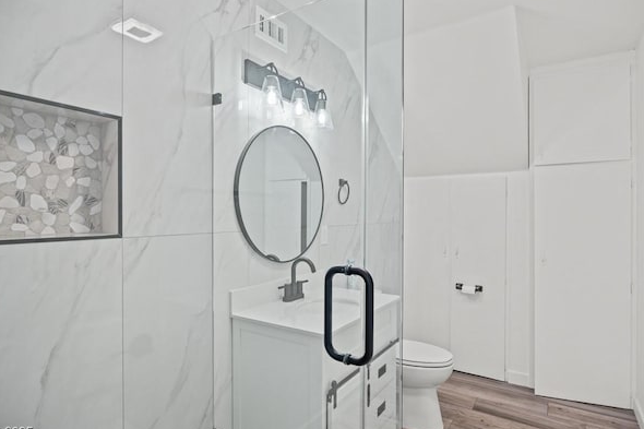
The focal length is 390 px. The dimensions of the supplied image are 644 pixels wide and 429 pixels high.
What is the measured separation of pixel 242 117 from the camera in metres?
1.44

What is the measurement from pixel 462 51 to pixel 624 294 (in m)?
1.96

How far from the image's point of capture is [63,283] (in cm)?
104

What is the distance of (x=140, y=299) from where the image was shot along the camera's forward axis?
4.24 ft

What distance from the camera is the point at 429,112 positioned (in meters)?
2.94

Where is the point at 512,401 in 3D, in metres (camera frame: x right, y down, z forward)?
(1.34, 1.31, 2.73)

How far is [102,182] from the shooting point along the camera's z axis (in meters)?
1.15

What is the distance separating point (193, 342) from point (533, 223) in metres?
2.60

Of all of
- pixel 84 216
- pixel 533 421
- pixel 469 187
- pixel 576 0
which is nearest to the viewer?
pixel 84 216

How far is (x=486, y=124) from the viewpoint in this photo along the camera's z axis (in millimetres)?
2867

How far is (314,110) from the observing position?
1.24 meters

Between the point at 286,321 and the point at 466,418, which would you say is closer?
the point at 286,321

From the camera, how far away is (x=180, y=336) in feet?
4.70

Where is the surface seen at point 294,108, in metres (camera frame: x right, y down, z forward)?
(-0.09, -0.35, 1.28)

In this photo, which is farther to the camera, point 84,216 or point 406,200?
point 406,200

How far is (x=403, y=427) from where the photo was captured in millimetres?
2386

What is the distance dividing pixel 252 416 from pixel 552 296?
2.38 meters

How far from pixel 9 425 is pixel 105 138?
0.77 meters

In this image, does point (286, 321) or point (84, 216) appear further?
point (286, 321)

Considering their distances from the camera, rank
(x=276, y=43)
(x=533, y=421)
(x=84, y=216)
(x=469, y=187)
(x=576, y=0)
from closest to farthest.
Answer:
1. (x=84, y=216)
2. (x=276, y=43)
3. (x=576, y=0)
4. (x=533, y=421)
5. (x=469, y=187)

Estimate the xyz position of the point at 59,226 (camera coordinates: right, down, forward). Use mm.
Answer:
(-697, 32, 1022)

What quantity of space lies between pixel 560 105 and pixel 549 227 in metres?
0.89

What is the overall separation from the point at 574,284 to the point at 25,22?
324 centimetres
